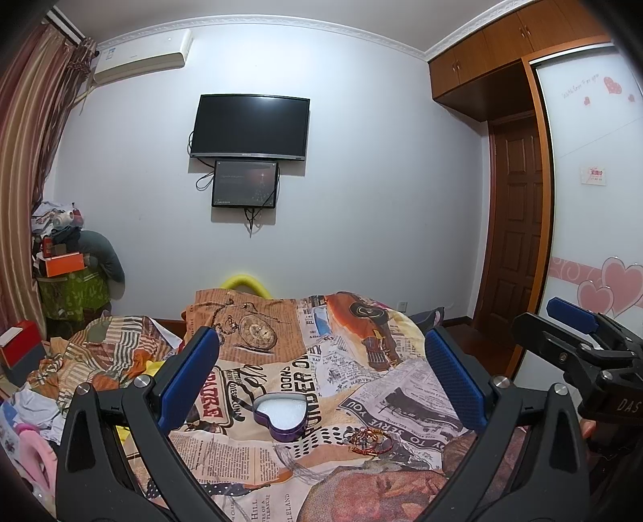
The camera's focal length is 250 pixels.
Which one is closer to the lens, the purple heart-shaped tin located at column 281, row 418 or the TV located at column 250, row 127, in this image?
the purple heart-shaped tin
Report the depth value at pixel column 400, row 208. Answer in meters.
~1.763 meters
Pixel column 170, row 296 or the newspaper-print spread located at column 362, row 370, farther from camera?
pixel column 170, row 296
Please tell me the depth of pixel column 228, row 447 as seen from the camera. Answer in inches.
~10.9 inches
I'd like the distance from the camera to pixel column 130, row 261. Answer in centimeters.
~133.5 centimeters
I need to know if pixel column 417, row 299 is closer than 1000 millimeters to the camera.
no
